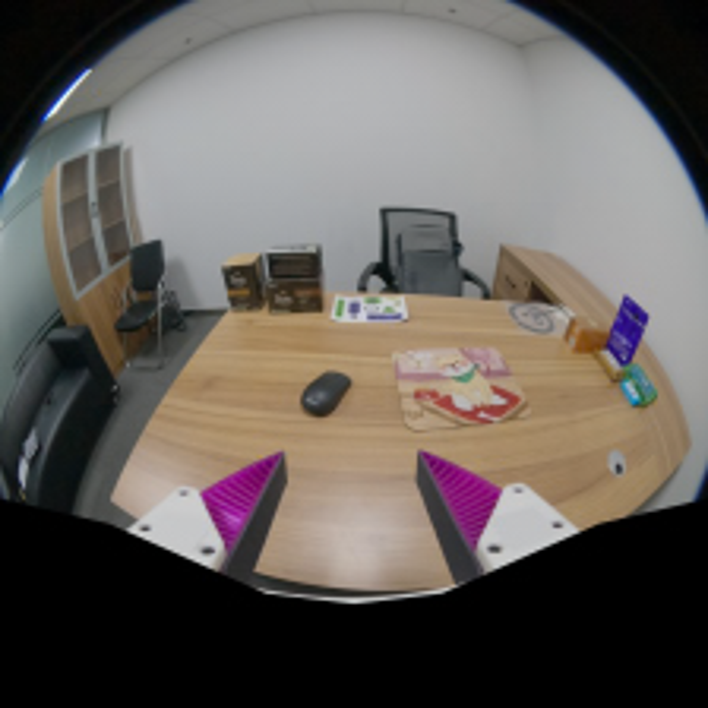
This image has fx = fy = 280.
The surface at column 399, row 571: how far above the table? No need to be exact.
0 cm
